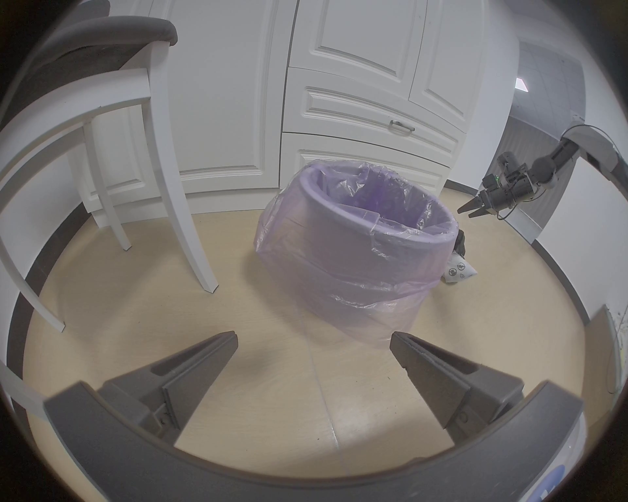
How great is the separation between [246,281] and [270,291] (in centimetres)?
6.0

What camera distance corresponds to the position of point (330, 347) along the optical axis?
281 mm

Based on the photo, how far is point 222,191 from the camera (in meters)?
0.497

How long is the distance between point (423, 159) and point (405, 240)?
2.243 ft

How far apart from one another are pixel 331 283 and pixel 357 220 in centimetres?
7.2

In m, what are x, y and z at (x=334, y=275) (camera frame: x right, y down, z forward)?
(0.022, 0.025, 0.174)

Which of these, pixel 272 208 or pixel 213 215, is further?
pixel 213 215

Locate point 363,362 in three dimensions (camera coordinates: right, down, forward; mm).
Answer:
(91, 200, 265)

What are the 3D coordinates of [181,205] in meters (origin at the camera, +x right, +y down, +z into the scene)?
(-0.187, -0.066, 0.198)

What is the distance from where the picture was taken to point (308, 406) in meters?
0.205

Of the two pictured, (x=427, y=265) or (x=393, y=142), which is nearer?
(x=427, y=265)

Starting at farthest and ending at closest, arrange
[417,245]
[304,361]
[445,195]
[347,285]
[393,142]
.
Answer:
1. [445,195]
2. [393,142]
3. [304,361]
4. [347,285]
5. [417,245]

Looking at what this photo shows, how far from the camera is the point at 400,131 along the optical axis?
1.555 feet

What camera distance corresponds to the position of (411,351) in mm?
67

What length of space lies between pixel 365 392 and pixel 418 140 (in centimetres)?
78.1

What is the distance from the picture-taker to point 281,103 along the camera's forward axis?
359 mm

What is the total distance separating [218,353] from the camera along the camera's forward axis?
0.071 m

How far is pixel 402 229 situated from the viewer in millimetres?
137

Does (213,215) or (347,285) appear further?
(213,215)

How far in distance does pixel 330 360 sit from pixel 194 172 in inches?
23.72

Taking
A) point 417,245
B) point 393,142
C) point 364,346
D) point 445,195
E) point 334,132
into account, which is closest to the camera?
point 417,245

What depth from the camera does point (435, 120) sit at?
45.2 centimetres

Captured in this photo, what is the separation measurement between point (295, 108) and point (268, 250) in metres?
0.417
